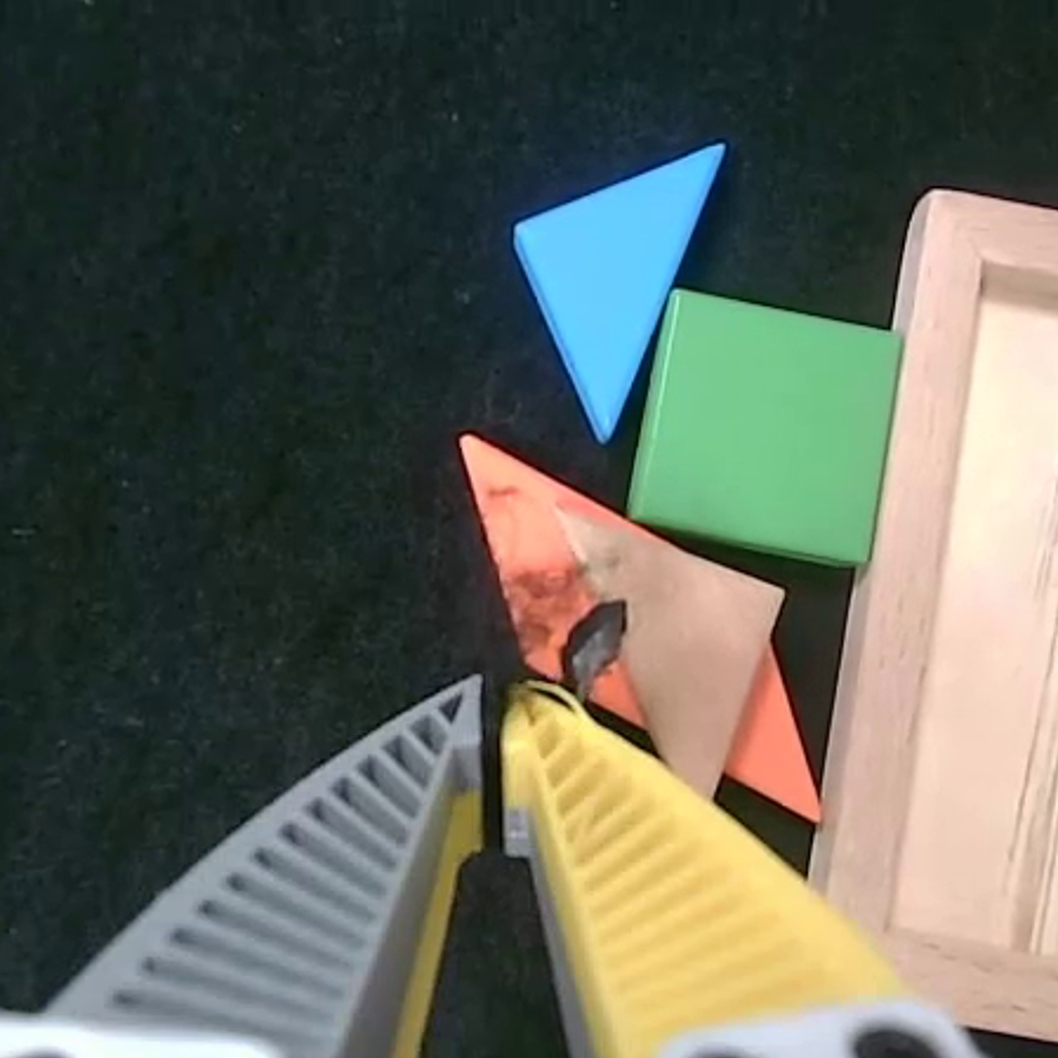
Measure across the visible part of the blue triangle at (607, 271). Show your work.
Physical size ≈ 2.4 cm
Endpoints: (513, 234), (664, 294)
Size in the image = sqrt((664 - 513)^2 + (294 - 234)^2) = 162 px
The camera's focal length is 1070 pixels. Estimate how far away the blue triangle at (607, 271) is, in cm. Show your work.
Depth = focal length * physical size / size in the image = 1070 * 2.4 / 162 = 15.9 cm
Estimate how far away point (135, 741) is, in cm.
15.2
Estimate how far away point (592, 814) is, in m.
0.111
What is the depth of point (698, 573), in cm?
14.6
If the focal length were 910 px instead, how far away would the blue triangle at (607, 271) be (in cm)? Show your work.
Depth = focal length * physical size / size in the image = 910 * 2.4 / 162 = 13.5 cm
